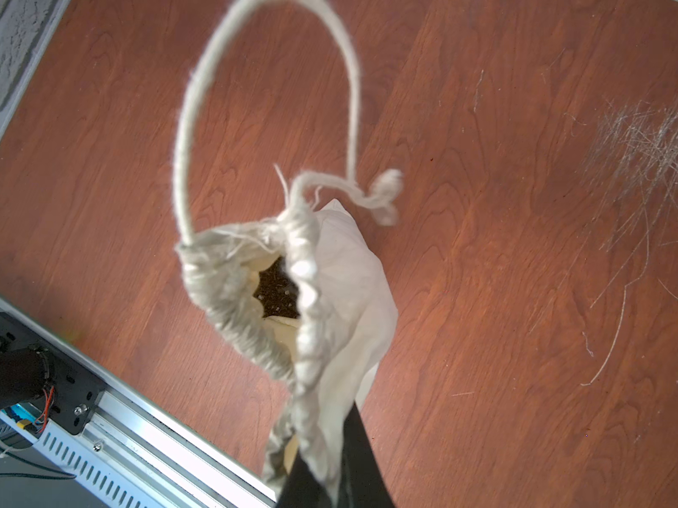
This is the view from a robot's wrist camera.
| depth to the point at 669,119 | 33 cm |
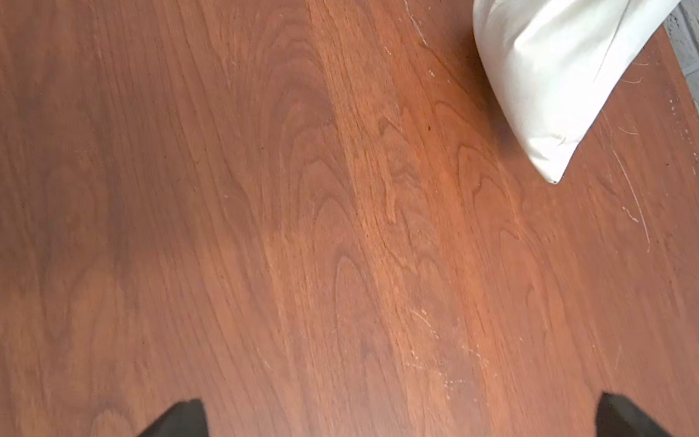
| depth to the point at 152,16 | 26 cm |
